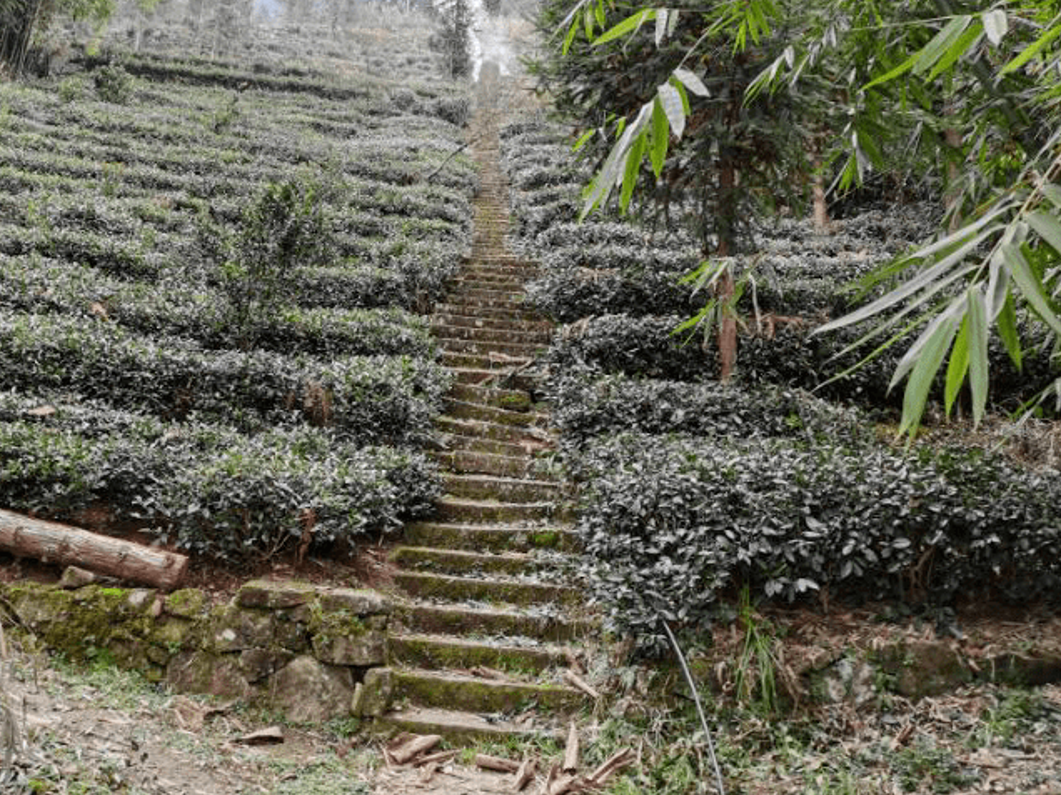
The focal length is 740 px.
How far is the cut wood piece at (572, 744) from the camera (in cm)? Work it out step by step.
Edge pixels: (573, 722), (570, 772)
Real size ≈ 26.5 cm
Size in pixels = √((573 − 570)² + (772 − 722)²) = 50 px
Depth = focal length × real size / size in pixels = 740 × 26.5 / 50 = 392.2 cm
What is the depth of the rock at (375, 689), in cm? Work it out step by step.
Edge pixels: (372, 667), (372, 718)
Real size ≈ 29.2 cm
Size in pixels = 718 − 667 = 51 px
Depth = focal length × real size / size in pixels = 740 × 29.2 / 51 = 423.7 cm
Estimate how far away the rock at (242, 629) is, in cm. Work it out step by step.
Edge pixels: (211, 629), (274, 629)
Real size ≈ 37.6 cm
Size in pixels = 274 − 211 = 63 px
Depth = focal length × real size / size in pixels = 740 × 37.6 / 63 = 441.7 cm
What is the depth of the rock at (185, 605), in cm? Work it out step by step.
Edge pixels: (164, 603), (205, 603)
Real size ≈ 25.4 cm
Size in pixels = 205 − 164 = 41 px
Depth = focal length × real size / size in pixels = 740 × 25.4 / 41 = 458.4 cm
